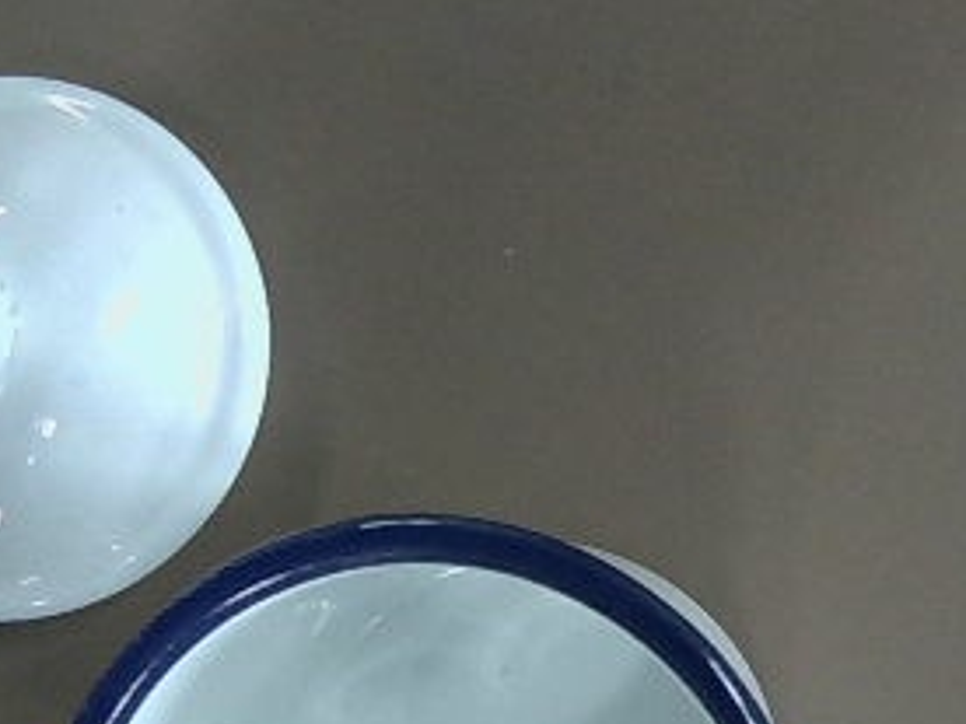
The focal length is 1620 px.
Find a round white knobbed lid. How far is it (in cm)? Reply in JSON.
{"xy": [1, 309], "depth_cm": 29.9}
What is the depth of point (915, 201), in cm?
31.7
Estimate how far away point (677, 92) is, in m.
0.323
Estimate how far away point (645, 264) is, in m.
0.322
